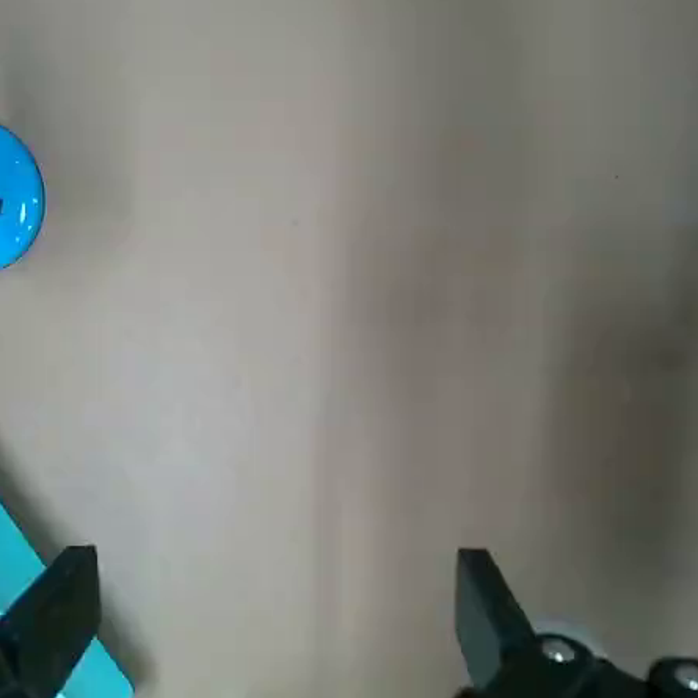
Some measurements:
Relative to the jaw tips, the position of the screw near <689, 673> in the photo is lower.
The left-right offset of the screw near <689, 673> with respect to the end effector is 0.065 m to the right.
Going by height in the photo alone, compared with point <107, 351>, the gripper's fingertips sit lower.
